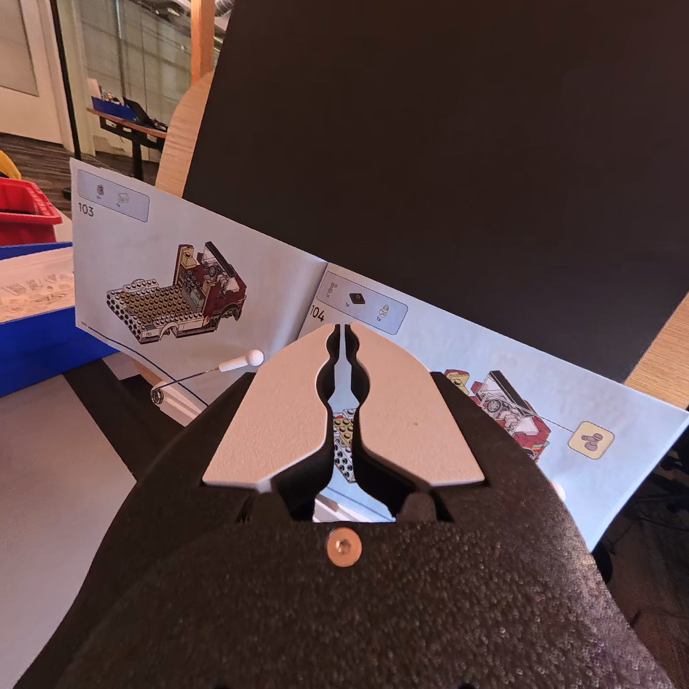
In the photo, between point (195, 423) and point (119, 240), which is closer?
point (195, 423)

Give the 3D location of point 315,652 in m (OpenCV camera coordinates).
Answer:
(-0.004, 0.042, 0.039)

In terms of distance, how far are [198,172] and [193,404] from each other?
16.2 cm

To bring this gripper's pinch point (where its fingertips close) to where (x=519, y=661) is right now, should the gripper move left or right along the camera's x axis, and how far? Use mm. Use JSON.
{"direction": "right", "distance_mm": 24}

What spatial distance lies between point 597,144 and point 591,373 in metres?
0.10

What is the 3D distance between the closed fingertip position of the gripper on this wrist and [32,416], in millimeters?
419

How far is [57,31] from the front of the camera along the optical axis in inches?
108.07

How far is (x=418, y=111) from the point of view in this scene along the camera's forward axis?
150 millimetres

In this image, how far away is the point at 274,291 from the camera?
176 millimetres

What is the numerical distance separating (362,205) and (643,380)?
16.2 cm

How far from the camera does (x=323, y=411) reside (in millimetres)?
81

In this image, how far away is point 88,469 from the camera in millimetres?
303

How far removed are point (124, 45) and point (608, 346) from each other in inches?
317.21

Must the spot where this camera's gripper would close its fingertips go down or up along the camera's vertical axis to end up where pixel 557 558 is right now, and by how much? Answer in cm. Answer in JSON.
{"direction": "down", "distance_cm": 4.6}

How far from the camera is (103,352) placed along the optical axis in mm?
433

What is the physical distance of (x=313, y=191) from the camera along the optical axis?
0.564ft

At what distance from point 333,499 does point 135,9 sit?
8.08 meters

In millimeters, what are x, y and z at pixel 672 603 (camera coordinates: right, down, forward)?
(1282, 1012, 1130)

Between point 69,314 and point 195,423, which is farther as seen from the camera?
point 69,314

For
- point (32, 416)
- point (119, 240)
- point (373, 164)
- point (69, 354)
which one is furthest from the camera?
point (69, 354)

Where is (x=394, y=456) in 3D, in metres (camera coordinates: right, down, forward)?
(0.012, 0.027, 0.069)

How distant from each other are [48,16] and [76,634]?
8620 millimetres

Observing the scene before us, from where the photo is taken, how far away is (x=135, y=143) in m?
2.81

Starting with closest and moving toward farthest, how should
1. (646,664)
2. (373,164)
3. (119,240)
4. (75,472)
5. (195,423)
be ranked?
(646,664), (195,423), (373,164), (119,240), (75,472)

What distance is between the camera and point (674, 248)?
124 millimetres

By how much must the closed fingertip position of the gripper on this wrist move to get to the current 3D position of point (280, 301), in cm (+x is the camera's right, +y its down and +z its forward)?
(-3.8, -1.8, 3.1)

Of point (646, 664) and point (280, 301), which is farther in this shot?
point (280, 301)
